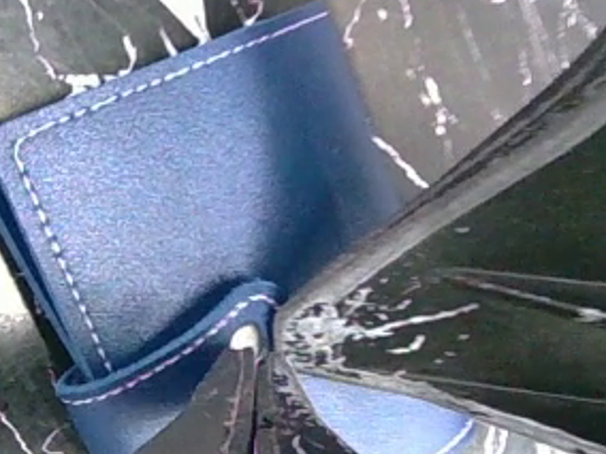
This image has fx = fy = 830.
How much distance lies between the surface at (252, 54) and the surface at (333, 393), point to point?
roughly 7.0 centimetres
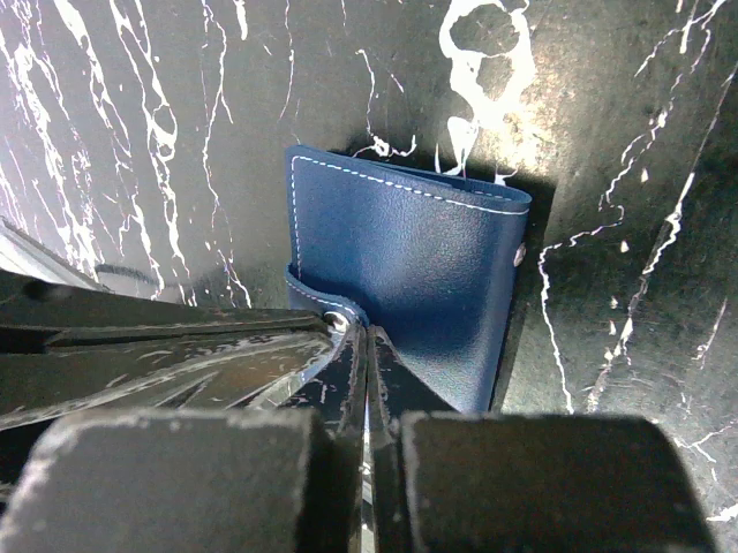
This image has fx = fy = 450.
How much distance lies between the surface at (629, 225) and the surface at (39, 345), point to point?
roughly 14.8 centimetres
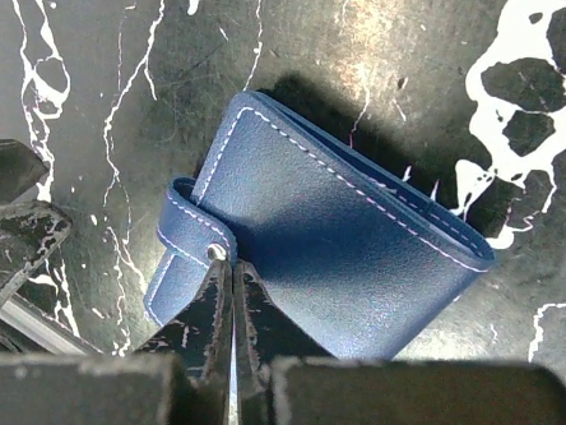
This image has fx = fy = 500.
How much distance lies between the surface at (247, 361) and the surface at (45, 4), point to point?
roughly 15.1 centimetres
